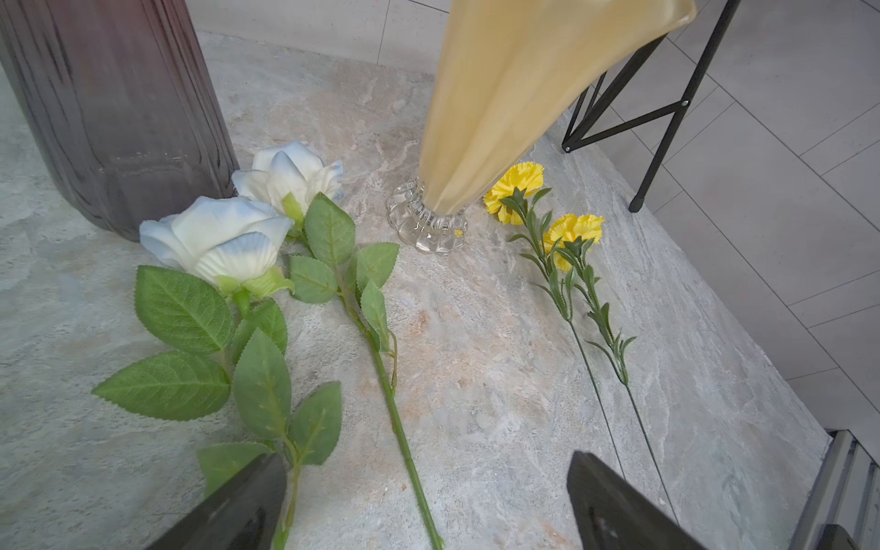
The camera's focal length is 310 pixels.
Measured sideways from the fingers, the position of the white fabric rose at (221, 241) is 12.1 centimetres left.
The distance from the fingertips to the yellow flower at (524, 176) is 32.6 centimetres.
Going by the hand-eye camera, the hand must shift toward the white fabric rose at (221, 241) up.
